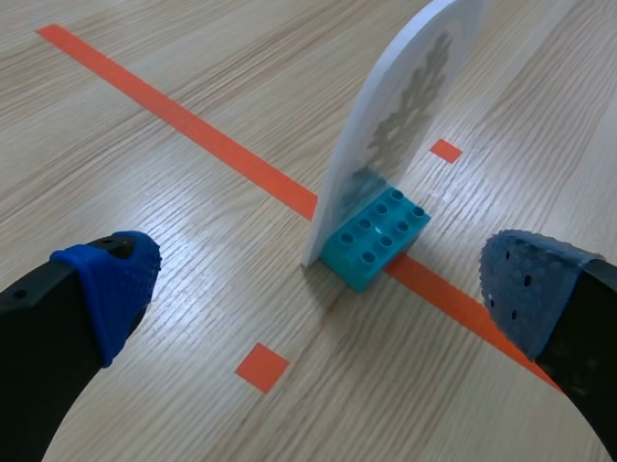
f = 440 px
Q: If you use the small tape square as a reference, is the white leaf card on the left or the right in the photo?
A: Right
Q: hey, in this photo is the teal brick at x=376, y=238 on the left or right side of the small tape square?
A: Right
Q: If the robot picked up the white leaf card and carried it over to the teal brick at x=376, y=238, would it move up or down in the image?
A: Down
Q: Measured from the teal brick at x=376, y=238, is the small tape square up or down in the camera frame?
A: Down
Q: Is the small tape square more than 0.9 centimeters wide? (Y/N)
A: Y
